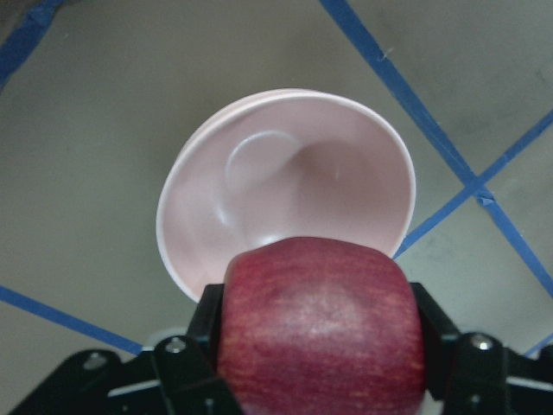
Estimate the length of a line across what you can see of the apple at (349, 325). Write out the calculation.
Actual size ≈ 6.1 cm
Endpoints: (221, 325), (420, 325)
Size in the image = 420 − 221 = 199 px
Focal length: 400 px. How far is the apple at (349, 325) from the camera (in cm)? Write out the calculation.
Depth = focal length × actual size ÷ size in the image = 400 × 6.1 ÷ 199 = 12.3 cm
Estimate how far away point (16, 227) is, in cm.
21.5
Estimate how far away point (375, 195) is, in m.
0.218
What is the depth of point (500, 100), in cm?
24.3
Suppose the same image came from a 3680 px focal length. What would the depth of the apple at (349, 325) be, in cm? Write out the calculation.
Depth = focal length × actual size ÷ size in the image = 3680 × 6.1 ÷ 199 = 112.8 cm
